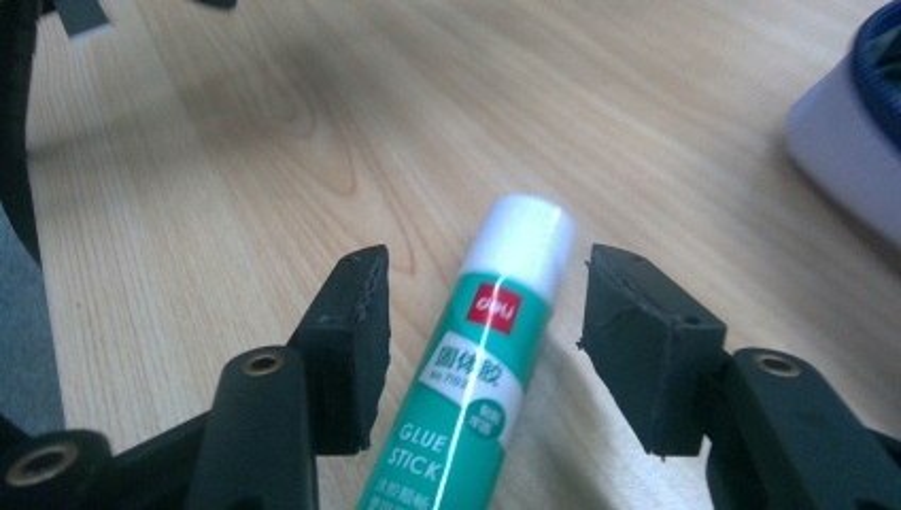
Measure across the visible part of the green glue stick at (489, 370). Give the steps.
Actual span ~ 2.4 cm
Endpoints: (429, 344), (527, 386)
Span in the image = sqrt((527 - 429)**2 + (386 - 344)**2) = 107 px
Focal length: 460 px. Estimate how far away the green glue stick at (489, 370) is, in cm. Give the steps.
Distance = focal length * actual span / span in the image = 460 * 2.4 / 107 = 10.3 cm
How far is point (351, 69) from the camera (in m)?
0.20
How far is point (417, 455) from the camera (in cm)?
9.3
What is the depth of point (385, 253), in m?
0.10
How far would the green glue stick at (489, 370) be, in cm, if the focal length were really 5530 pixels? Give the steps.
Distance = focal length * actual span / span in the image = 5530 * 2.4 / 107 = 124.0 cm
